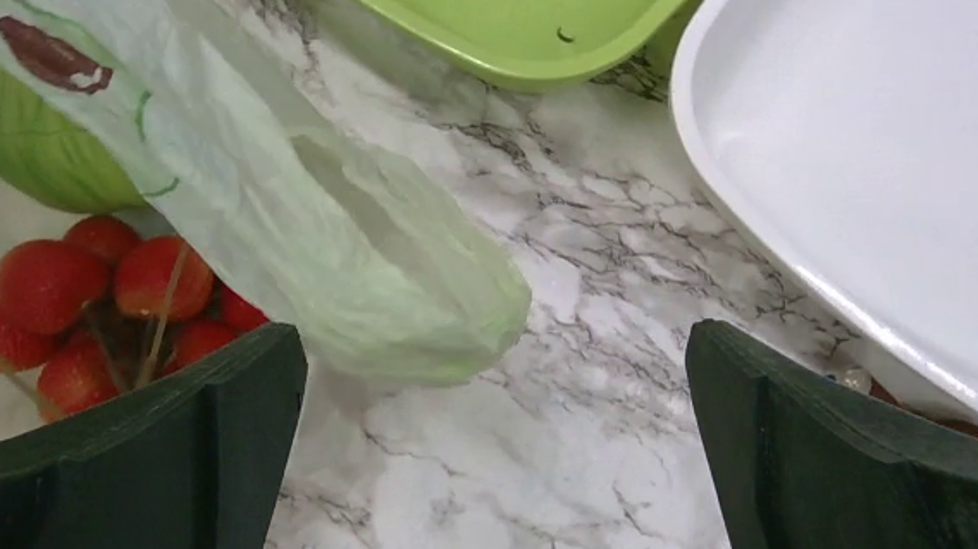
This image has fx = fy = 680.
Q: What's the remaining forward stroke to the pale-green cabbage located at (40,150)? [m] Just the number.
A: 0.124
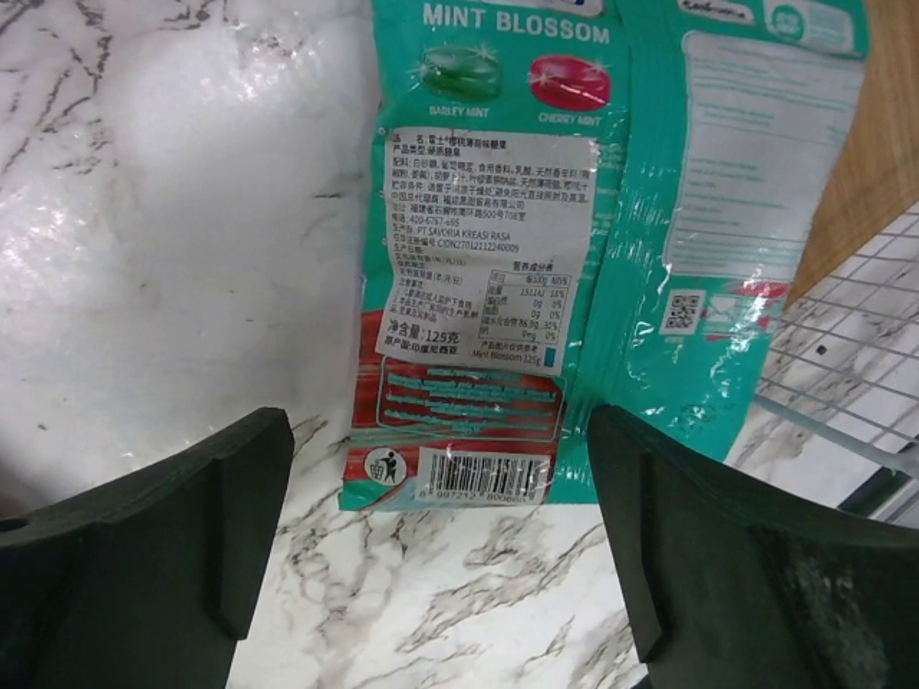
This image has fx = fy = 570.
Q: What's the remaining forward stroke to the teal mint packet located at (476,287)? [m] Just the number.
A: 0.019
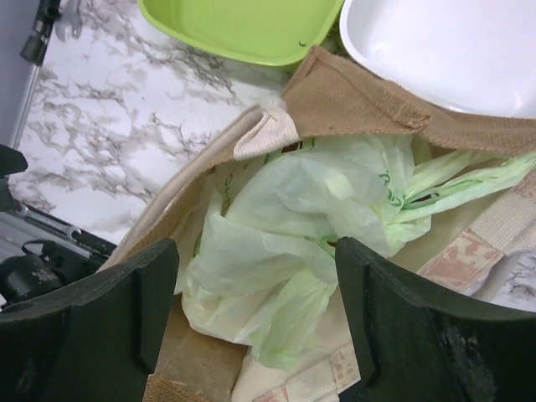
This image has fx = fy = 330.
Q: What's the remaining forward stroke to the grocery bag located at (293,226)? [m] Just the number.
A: 0.039
